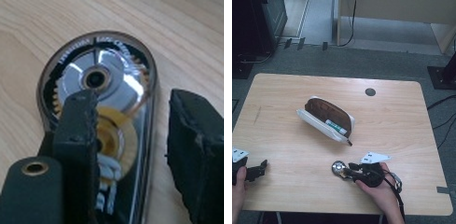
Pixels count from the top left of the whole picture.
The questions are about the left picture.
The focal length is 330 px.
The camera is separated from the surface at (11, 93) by 15.5 cm.
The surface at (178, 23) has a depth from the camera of 15.2 cm.
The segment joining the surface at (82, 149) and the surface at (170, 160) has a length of 3.4 cm.
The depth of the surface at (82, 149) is 7.0 cm.
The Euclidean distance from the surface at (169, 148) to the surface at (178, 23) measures 7.9 cm.
